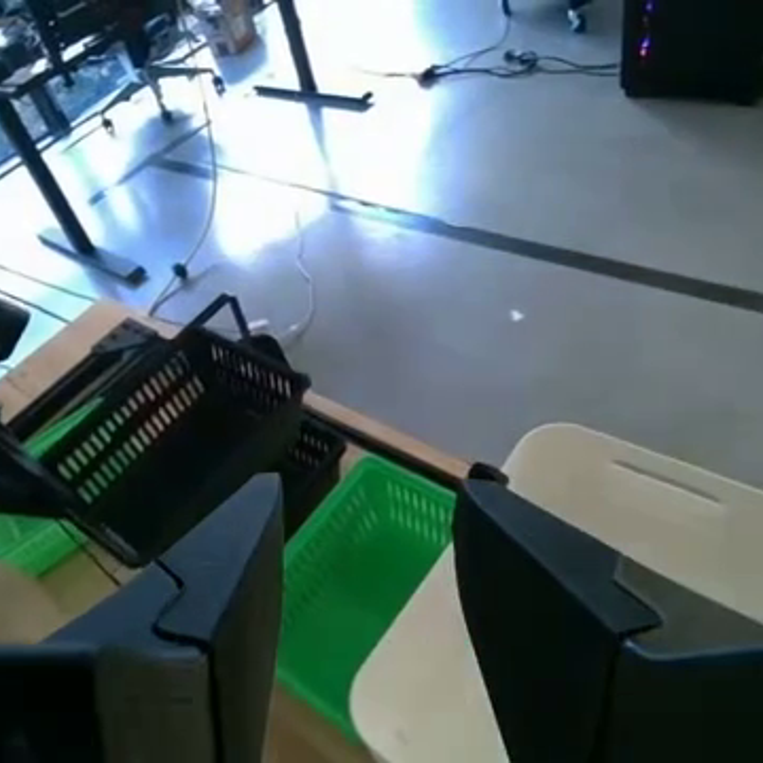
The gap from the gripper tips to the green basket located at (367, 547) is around 0.39 meters.
